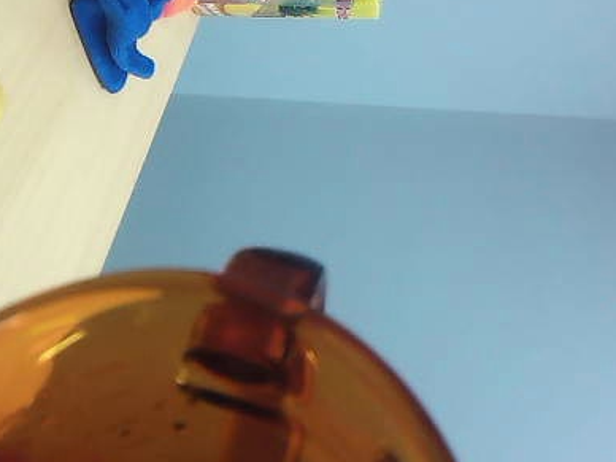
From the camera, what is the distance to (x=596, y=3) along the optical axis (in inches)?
79.98

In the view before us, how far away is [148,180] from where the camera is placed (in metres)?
2.28

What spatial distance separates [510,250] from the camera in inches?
82.14

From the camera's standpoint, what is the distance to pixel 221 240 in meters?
2.12

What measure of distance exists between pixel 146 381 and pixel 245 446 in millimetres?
14

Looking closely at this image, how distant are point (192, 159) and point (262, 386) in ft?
7.55

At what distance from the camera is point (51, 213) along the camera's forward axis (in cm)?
56.9

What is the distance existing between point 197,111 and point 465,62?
908 millimetres

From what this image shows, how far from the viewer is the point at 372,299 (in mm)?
1991

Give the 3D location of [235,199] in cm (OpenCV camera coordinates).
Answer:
(-22.3, -9.8, 221.6)

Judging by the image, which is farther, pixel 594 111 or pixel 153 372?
pixel 594 111

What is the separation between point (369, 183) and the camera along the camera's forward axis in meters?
2.25

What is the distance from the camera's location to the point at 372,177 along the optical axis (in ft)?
7.43

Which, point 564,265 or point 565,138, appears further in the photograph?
point 565,138

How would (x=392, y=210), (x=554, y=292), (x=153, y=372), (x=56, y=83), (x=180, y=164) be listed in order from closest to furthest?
(x=153, y=372)
(x=56, y=83)
(x=554, y=292)
(x=392, y=210)
(x=180, y=164)

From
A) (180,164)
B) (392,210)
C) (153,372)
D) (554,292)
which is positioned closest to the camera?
(153,372)

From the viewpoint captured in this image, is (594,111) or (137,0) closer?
(137,0)

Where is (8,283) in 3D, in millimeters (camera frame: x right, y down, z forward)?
(-218, 38, 515)

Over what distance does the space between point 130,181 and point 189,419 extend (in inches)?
26.67

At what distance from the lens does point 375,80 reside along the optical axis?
93.12 inches

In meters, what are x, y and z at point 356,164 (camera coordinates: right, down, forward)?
(0.154, -0.212, 2.302)

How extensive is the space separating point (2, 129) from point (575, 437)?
1.62 m

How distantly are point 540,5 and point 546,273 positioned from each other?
2.456 feet
